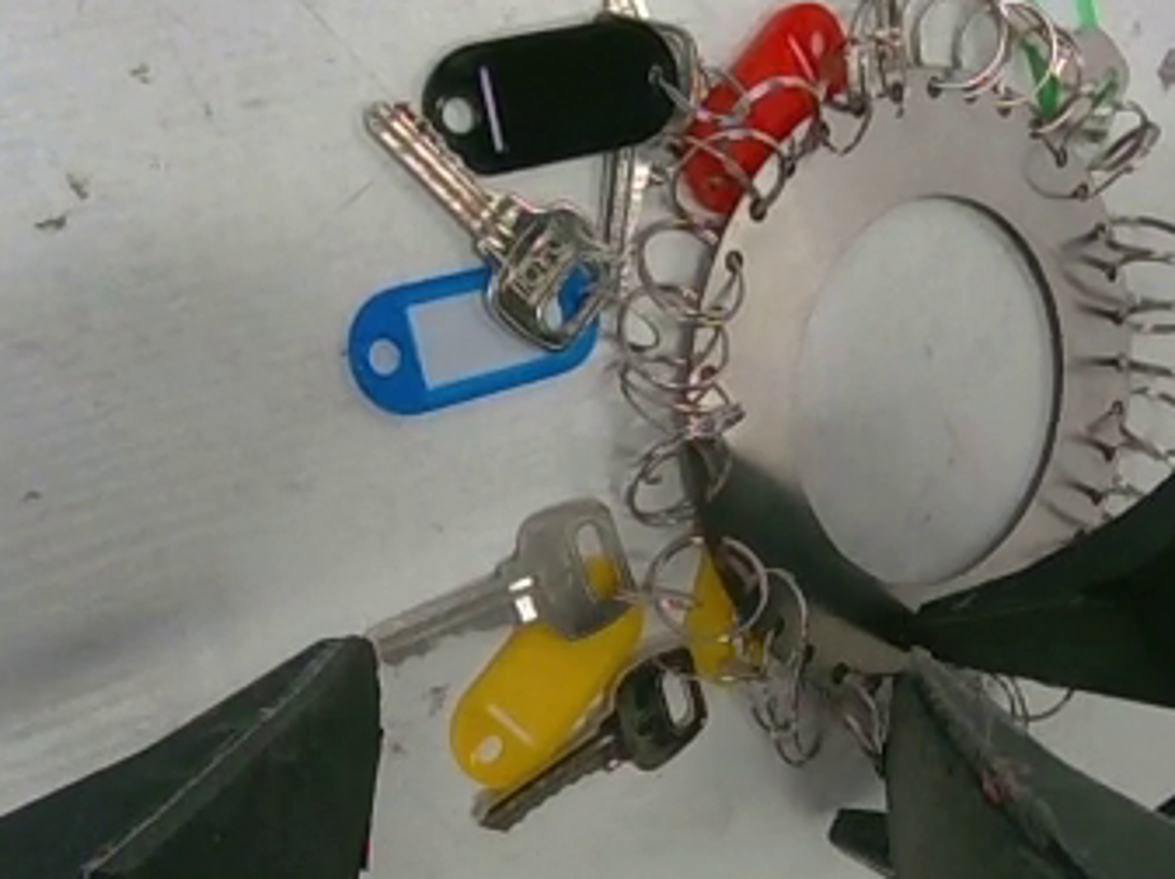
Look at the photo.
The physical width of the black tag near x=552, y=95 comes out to 0.022 metres.
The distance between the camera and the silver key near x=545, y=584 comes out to 0.256 metres.
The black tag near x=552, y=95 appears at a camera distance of 0.239 metres.
